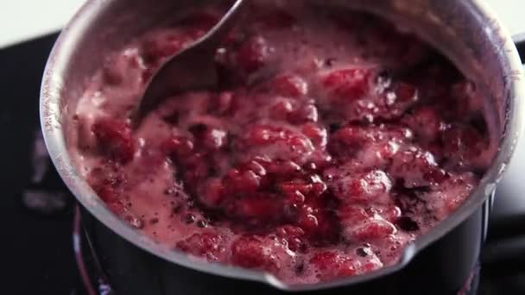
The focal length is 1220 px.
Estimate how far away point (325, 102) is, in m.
0.445
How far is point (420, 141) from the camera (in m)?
0.430
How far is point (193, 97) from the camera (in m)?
0.452
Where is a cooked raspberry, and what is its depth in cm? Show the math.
Location: (342, 265)
Endpoints: (312, 265), (382, 264)
Size in the image = √((382 − 312)² + (265 − 264)²) = 70 px
Actual size ≈ 2.2 cm
Distance = focal length × actual size ÷ size in the image = 1220 × 2.2 ÷ 70 = 38.3 cm
